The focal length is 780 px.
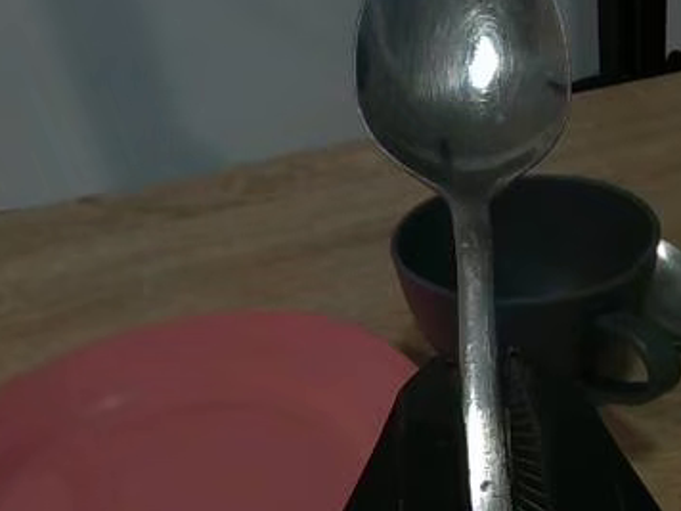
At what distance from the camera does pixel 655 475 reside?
0.785 feet

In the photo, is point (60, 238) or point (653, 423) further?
point (60, 238)

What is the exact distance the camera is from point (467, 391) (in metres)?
0.09

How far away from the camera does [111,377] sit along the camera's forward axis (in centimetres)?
31.7

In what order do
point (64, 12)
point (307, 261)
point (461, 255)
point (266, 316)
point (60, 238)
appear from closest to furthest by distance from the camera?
1. point (461, 255)
2. point (266, 316)
3. point (307, 261)
4. point (60, 238)
5. point (64, 12)

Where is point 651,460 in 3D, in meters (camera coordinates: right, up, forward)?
(0.100, -0.066, 0.245)

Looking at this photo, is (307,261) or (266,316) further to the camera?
(307,261)

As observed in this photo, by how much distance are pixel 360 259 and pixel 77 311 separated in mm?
142

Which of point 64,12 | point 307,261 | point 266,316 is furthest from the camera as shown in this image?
point 64,12

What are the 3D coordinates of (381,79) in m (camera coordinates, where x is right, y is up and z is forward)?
(0.007, 0.029, 0.130)

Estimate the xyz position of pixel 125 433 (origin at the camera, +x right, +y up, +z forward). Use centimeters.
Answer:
(-7.7, -6.4, 28.8)

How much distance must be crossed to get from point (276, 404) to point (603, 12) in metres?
0.83

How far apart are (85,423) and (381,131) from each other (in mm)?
209

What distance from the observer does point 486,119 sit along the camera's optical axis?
0.404ft

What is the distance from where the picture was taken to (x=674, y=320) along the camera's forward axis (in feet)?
0.94

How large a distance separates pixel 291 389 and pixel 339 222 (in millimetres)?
158

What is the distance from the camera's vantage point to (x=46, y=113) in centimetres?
91.1

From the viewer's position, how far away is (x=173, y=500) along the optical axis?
0.846ft

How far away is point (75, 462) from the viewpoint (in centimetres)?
28.0

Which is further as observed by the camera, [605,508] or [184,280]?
[184,280]

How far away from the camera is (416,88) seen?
4.96 inches

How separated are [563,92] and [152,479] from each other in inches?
7.83
